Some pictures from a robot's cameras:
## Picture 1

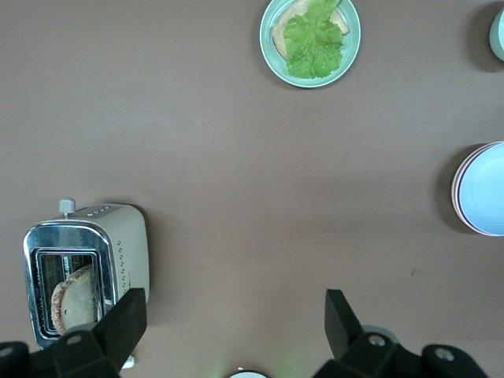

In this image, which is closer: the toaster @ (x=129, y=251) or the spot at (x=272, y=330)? The toaster @ (x=129, y=251)
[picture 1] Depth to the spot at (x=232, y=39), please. 62.0cm
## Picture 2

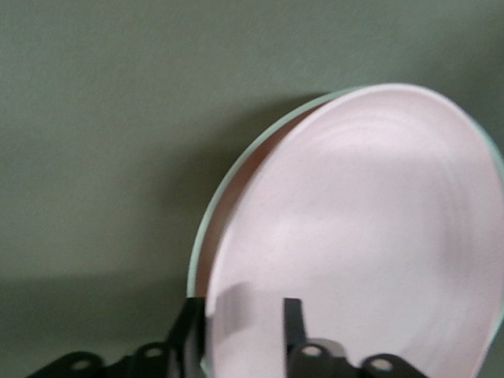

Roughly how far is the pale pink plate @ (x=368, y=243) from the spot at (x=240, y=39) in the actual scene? 12.3cm
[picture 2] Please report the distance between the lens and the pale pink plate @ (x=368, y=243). 21.1cm
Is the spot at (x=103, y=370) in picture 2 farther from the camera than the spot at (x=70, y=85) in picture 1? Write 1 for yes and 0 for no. 0
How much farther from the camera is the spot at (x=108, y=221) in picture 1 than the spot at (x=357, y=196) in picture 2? 33.1cm
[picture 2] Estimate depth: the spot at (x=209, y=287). 16.1cm
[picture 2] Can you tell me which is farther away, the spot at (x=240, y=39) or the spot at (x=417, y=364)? The spot at (x=417, y=364)
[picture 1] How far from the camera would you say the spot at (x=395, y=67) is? 62.6cm
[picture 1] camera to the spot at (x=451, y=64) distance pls 62.3cm
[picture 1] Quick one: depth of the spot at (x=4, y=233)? 68.5cm
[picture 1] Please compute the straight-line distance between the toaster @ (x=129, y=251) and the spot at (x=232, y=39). 46.8cm
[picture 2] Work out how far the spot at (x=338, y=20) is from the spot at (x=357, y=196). 9.1cm
